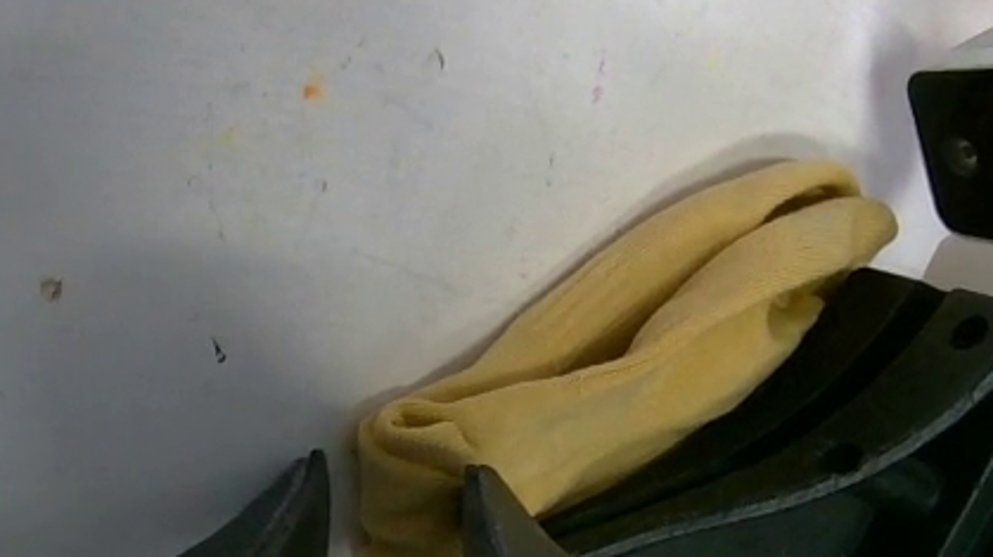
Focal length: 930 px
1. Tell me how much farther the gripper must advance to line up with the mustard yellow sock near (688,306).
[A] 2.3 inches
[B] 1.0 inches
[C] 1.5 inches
C
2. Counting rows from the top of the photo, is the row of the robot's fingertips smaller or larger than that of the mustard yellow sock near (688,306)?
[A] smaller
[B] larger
B
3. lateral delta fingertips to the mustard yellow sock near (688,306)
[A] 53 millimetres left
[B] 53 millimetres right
B
